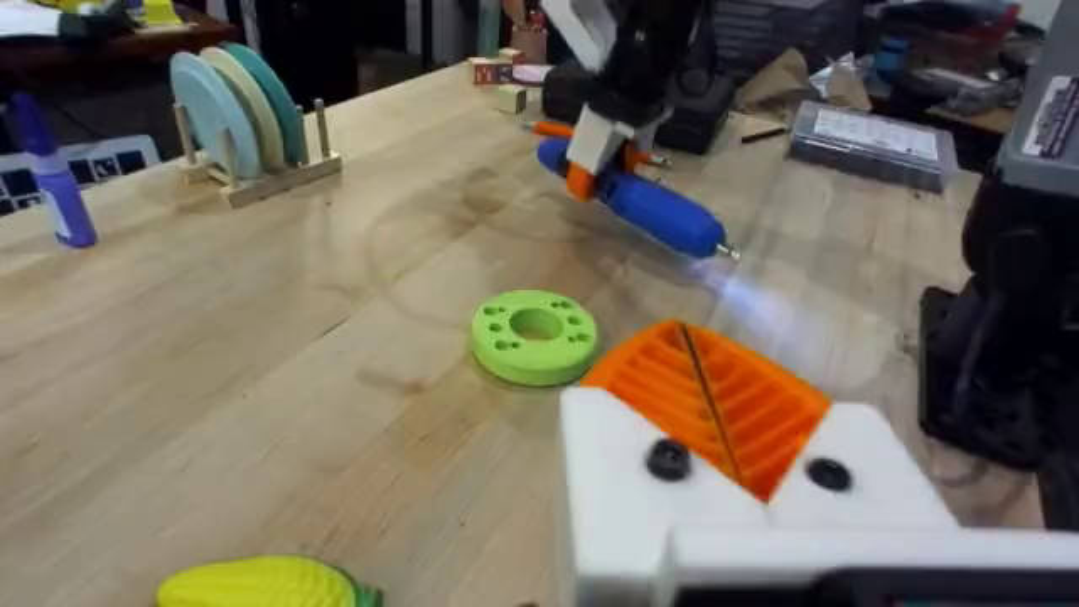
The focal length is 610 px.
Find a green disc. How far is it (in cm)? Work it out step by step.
Position in the image: (533, 327)
Endpoints: (472, 338), (597, 338)
Apparent size = 597 − 472 = 125 px
Real size ≈ 8.6 cm
Depth = focal length × real size / apparent size = 610 × 8.6 / 125 = 42.0 cm
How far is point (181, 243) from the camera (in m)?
0.51
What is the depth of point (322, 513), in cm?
31.8
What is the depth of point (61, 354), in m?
0.39
